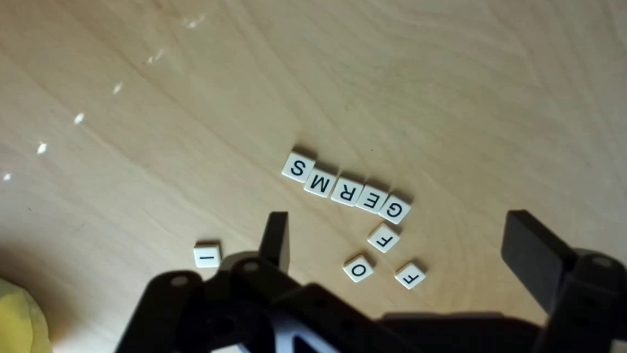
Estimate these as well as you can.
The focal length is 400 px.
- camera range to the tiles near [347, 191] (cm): 28.9
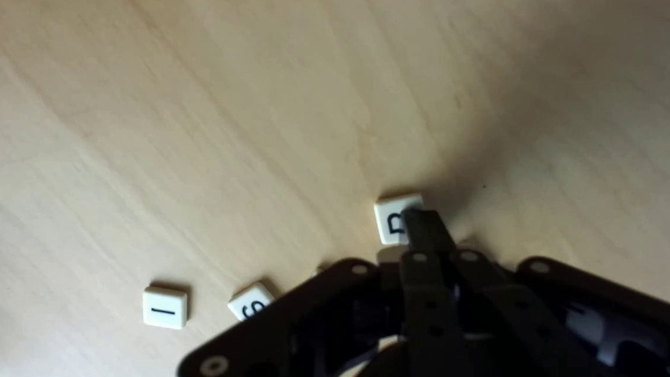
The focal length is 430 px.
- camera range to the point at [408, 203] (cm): 16.8
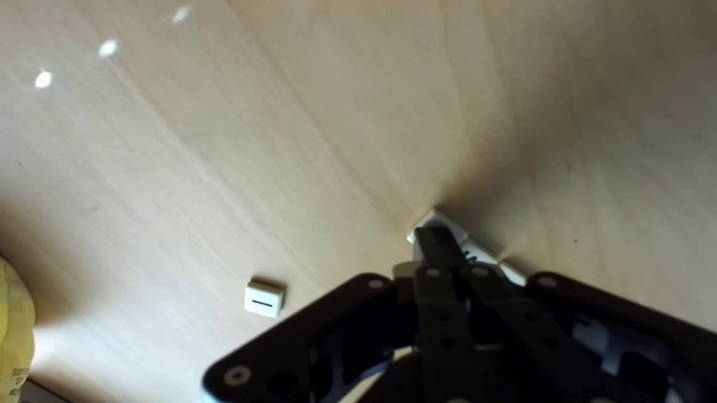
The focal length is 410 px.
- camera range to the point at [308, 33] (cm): 13.8
